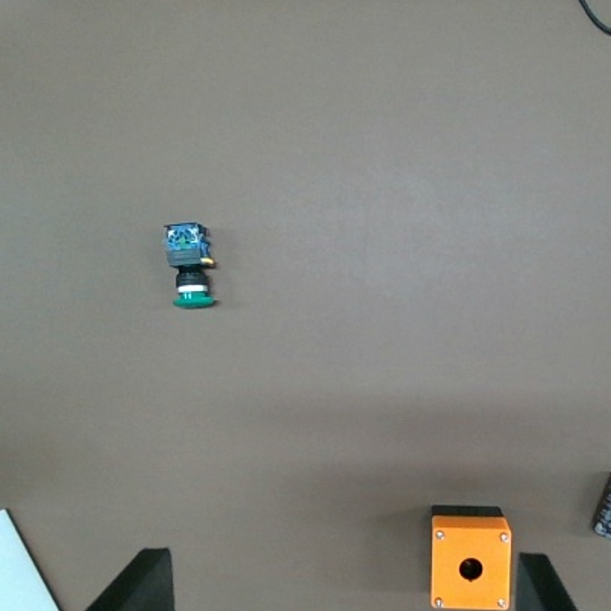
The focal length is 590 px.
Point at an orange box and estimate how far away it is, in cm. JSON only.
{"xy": [470, 534], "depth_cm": 54.3}
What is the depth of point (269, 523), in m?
0.609
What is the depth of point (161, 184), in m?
0.584
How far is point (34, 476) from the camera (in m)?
0.616
